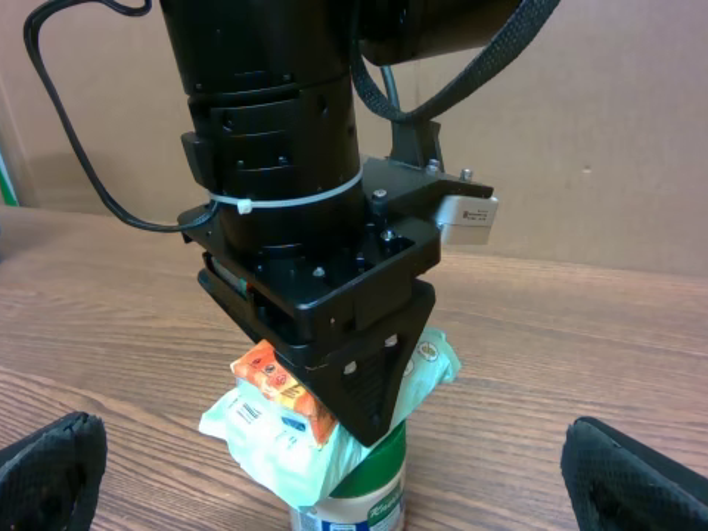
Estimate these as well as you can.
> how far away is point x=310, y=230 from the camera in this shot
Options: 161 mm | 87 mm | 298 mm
161 mm
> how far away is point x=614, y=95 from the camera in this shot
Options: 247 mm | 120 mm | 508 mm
508 mm
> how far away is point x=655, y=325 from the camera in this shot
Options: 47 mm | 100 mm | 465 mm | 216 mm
465 mm
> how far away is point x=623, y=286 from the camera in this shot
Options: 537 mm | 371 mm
537 mm
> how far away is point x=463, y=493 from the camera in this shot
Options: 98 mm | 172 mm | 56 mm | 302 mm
302 mm
